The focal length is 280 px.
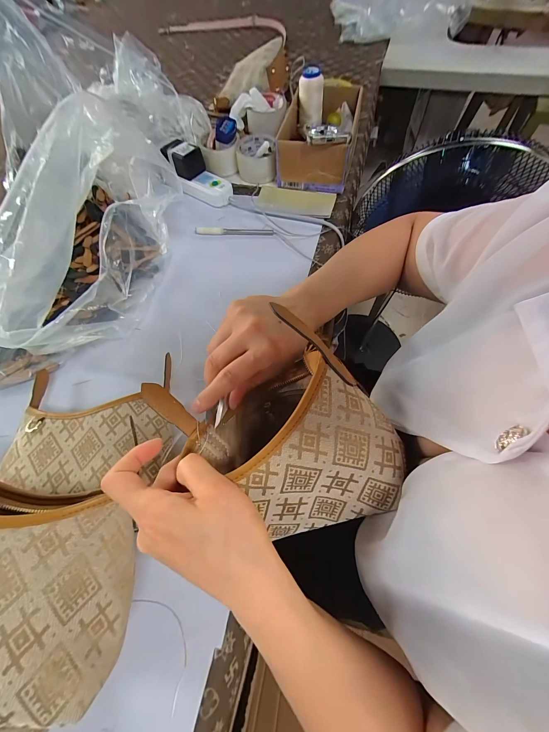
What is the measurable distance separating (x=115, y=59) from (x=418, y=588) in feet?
3.01

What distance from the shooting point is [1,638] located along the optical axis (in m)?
0.19

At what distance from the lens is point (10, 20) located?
438 mm

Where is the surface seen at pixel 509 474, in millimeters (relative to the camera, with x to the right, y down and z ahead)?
(142, 66, 169)

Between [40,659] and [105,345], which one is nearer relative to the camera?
[40,659]

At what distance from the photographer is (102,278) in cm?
41.8

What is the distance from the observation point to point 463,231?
0.28 metres

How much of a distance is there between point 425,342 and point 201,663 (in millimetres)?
389

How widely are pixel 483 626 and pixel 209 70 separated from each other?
1.25m

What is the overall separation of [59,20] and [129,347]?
1.985 ft

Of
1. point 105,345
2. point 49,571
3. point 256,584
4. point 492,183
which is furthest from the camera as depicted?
point 492,183

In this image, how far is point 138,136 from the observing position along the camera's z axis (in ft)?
1.81

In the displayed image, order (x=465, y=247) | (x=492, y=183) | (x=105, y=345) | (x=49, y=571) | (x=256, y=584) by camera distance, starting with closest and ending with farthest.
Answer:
(x=256, y=584), (x=49, y=571), (x=465, y=247), (x=105, y=345), (x=492, y=183)

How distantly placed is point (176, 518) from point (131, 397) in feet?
0.66

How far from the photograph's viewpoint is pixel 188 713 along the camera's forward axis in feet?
0.87

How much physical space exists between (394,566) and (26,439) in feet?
1.28

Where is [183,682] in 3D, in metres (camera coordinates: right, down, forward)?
(-0.089, 0.310, 0.275)

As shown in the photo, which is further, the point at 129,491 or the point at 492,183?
the point at 492,183

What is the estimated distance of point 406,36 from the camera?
796 mm

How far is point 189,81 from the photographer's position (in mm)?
834

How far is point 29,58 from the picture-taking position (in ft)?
1.51

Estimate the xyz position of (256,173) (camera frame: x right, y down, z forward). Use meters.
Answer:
(-0.038, -0.399, 0.581)
